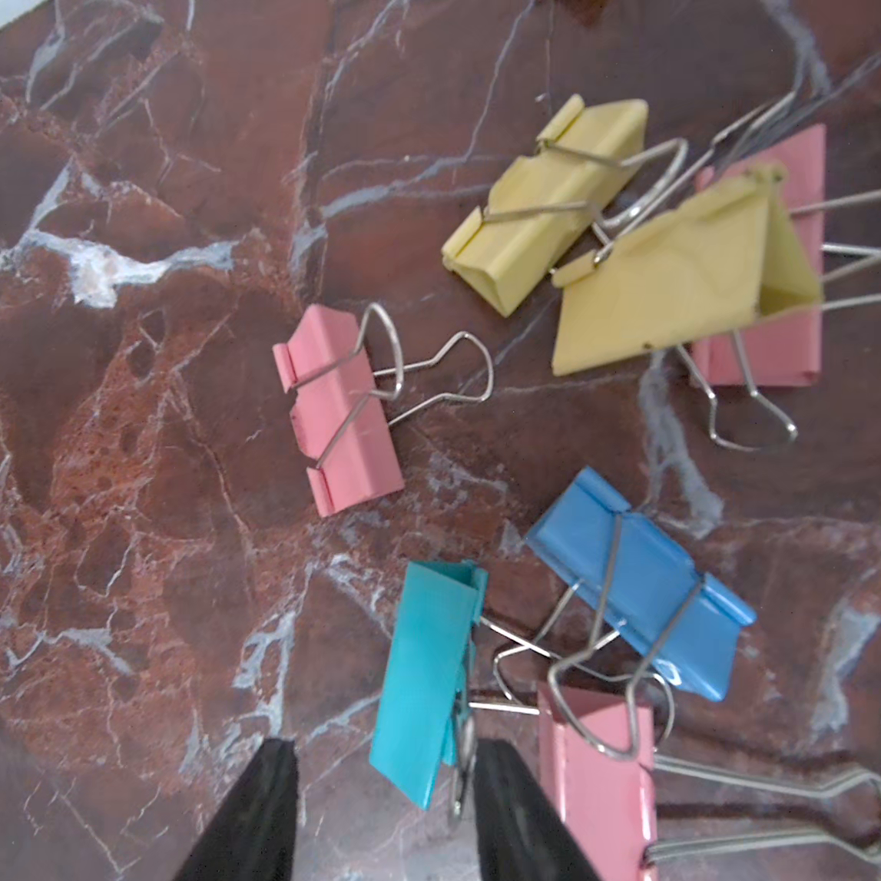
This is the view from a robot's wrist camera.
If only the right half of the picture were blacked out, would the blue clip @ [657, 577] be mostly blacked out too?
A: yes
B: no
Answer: A
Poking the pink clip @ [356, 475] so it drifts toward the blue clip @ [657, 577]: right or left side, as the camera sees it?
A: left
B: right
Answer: A
